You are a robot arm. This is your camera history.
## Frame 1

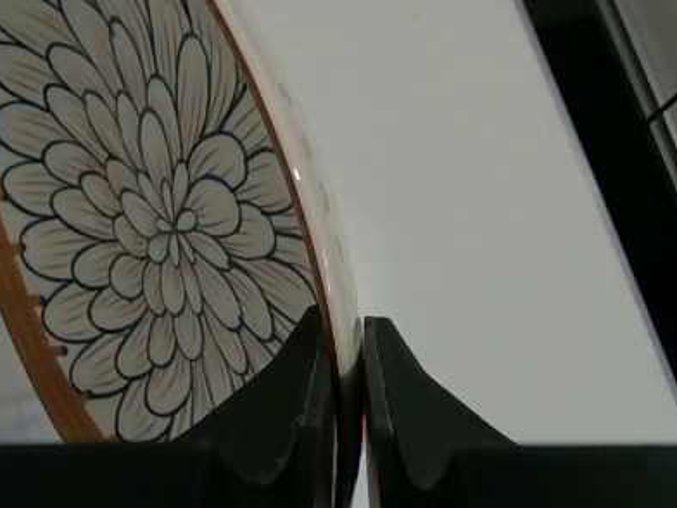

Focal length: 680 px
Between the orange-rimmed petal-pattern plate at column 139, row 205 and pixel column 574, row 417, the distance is 40.0 cm.
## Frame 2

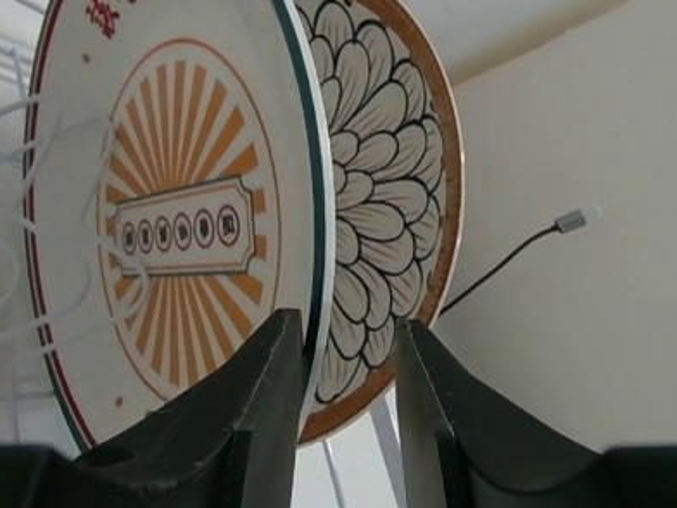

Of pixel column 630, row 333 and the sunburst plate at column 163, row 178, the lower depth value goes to the sunburst plate at column 163, row 178.
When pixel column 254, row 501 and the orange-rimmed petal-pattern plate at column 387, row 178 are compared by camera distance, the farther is the orange-rimmed petal-pattern plate at column 387, row 178.
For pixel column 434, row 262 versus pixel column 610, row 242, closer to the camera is pixel column 434, row 262.
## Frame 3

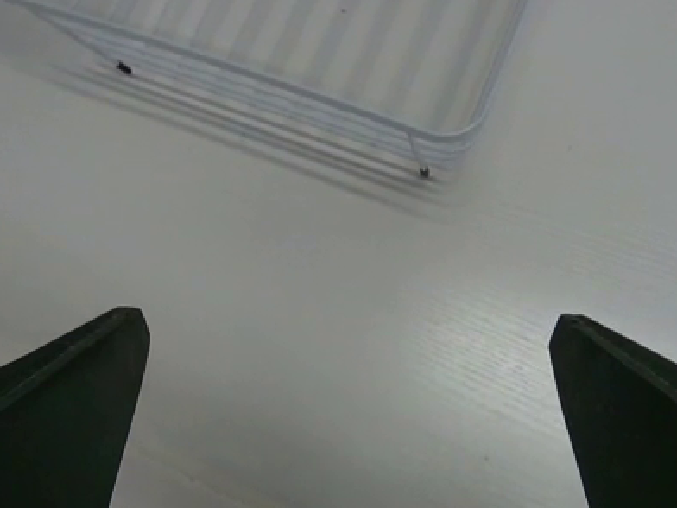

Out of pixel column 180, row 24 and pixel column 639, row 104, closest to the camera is pixel column 639, row 104.
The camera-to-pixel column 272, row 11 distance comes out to 48.7 cm.
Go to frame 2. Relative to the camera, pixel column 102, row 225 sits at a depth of 23.7 cm.
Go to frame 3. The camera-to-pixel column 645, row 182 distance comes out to 41.4 cm.
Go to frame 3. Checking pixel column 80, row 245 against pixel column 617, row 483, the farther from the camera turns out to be pixel column 80, row 245.
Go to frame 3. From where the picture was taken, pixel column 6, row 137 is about 49.4 cm away.
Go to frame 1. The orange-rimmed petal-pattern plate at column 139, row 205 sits 20.6 cm from the camera.
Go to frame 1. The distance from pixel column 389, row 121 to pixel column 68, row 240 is 29.5 cm.
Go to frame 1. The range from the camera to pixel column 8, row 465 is 3.4 cm.
